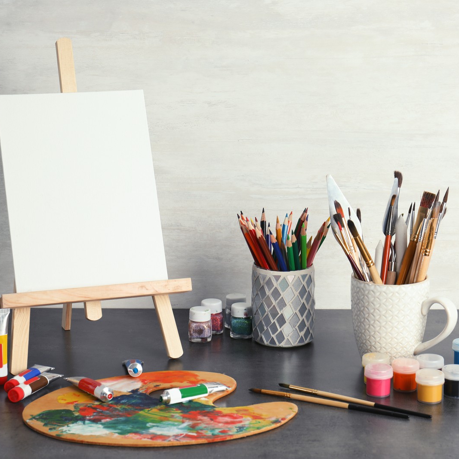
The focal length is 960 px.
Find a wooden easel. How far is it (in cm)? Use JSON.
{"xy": [87, 292], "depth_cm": 114.3}
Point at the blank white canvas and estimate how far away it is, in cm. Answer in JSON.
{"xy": [80, 190], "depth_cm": 117.4}
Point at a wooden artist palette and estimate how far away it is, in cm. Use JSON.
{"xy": [151, 414], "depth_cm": 101.9}
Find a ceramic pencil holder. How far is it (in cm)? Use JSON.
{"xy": [395, 318], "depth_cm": 112.7}
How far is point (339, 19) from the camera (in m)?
1.34
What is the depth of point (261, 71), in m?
1.35
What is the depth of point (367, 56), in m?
1.35
